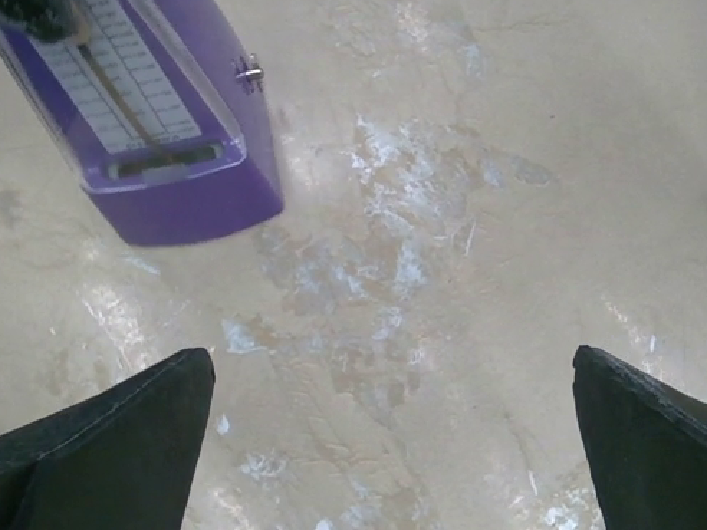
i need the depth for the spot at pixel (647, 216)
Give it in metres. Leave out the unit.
0.341
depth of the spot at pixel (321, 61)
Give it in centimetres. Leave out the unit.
38.0
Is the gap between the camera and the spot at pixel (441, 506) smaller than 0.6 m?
yes
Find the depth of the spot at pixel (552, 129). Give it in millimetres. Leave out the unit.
357
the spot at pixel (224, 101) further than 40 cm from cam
no
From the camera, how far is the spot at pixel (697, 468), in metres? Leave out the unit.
0.084
